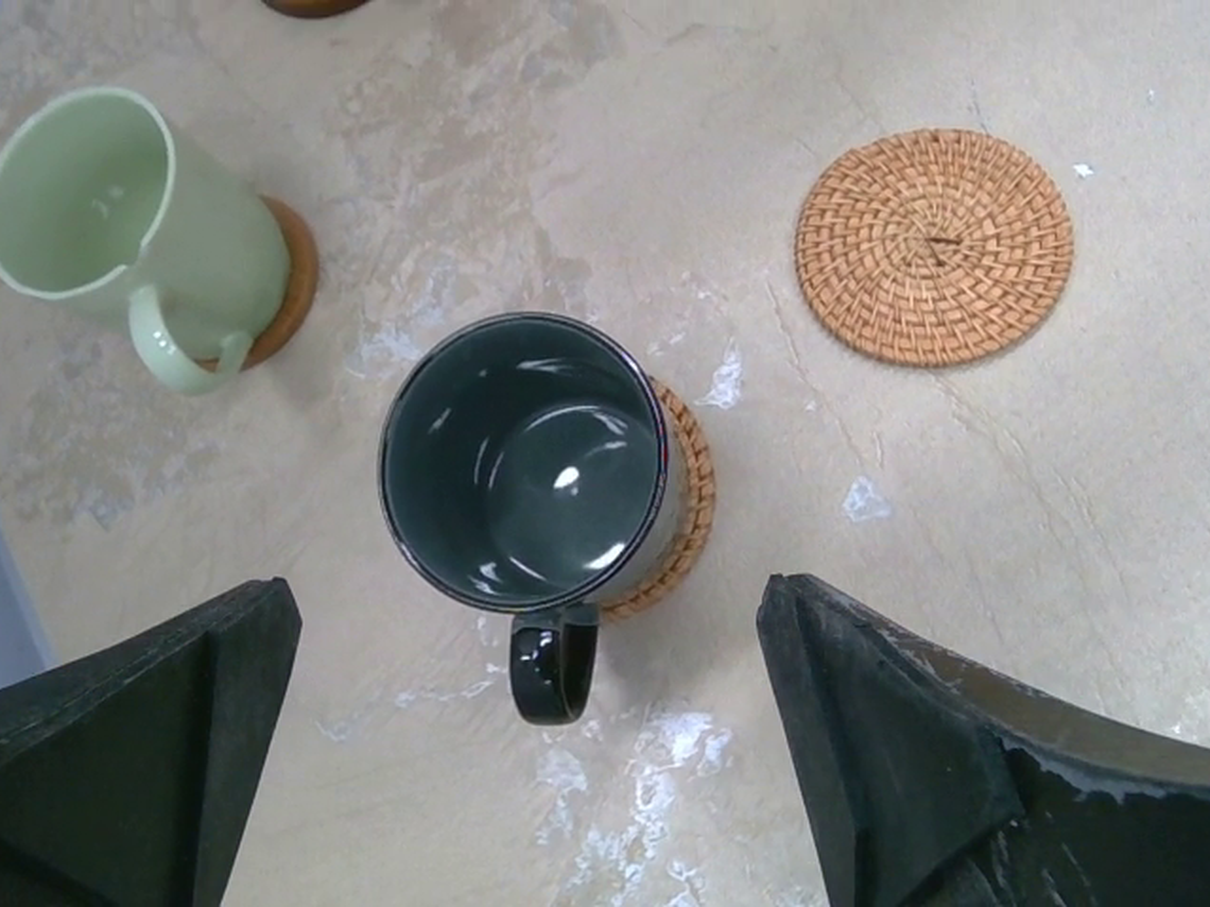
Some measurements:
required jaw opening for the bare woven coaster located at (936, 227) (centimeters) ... 10
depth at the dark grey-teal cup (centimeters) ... 33
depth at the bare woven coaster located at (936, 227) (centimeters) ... 31
